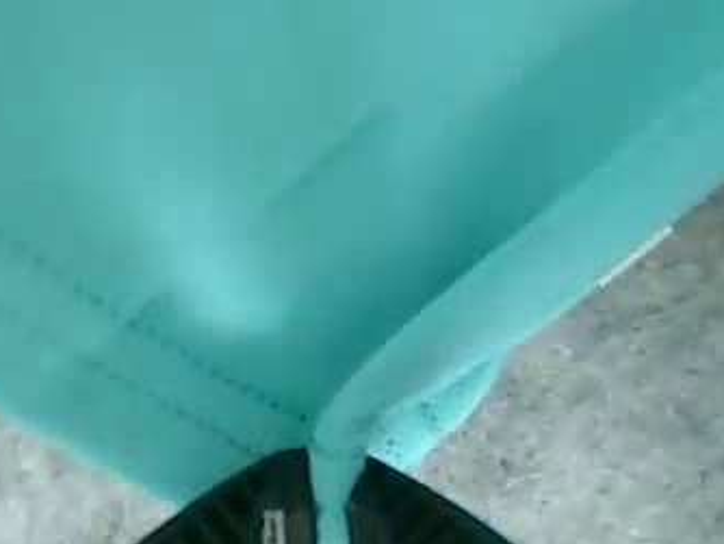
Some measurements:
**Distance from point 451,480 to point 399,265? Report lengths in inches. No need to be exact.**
2 in

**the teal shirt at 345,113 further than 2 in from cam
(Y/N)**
Y

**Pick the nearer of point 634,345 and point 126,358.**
point 126,358

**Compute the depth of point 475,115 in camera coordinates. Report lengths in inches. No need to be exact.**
5 in

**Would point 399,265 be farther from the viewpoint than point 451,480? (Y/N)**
N

